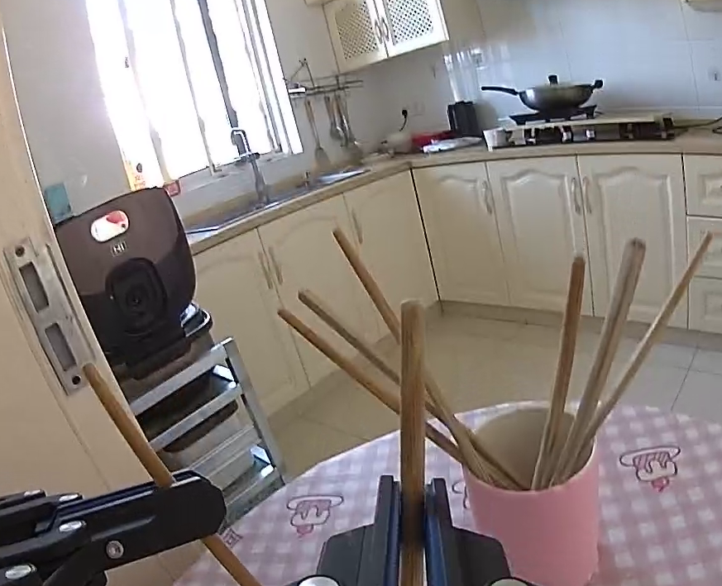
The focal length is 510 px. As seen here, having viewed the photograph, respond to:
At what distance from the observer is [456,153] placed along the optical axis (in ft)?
6.88

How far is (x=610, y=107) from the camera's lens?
1977 mm

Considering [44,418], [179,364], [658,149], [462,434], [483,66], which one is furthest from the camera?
[483,66]

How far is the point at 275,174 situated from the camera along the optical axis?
243.0 cm

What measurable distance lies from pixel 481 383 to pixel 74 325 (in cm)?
158.8

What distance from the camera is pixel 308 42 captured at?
8.234 feet

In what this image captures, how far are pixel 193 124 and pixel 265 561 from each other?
7.315 ft

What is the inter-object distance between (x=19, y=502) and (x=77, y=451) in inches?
11.72

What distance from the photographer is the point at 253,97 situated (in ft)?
8.01

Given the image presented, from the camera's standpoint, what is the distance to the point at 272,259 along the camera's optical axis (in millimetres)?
1795

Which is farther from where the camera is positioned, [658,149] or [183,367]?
[658,149]

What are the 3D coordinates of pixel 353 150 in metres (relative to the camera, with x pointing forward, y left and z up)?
(2.741, 0.050, 0.788)

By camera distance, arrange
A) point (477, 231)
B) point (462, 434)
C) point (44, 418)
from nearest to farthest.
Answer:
point (462, 434) < point (44, 418) < point (477, 231)

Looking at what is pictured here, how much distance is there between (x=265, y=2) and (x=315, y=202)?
1284 millimetres

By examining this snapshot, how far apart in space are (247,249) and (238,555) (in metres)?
1.42

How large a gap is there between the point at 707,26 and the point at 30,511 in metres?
2.34

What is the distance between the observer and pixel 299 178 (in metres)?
2.51

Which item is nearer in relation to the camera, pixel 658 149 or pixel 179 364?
pixel 179 364

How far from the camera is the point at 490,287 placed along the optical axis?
7.350 feet

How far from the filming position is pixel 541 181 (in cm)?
184.2

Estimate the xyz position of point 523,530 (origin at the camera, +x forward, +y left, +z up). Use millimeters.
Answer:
(243, -87, -126)

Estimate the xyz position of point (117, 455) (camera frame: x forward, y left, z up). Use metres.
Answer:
(0.427, 0.235, -0.145)

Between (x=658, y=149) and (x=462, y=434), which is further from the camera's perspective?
(x=658, y=149)
